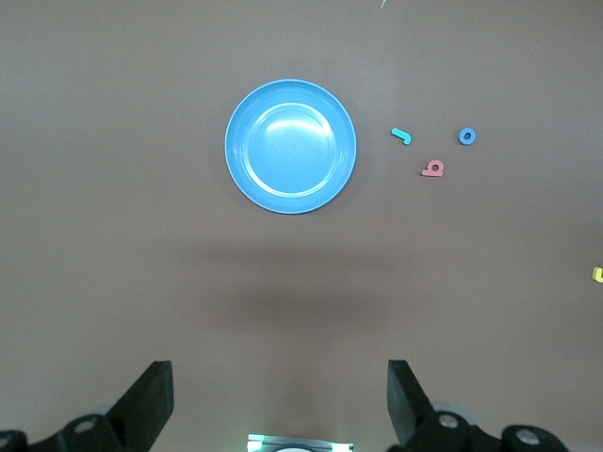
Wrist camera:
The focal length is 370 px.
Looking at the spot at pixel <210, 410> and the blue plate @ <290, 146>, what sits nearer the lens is the blue plate @ <290, 146>.
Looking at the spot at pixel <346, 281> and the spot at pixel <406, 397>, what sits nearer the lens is the spot at pixel <406, 397>.
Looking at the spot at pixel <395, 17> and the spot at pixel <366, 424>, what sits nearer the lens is the spot at pixel <395, 17>.
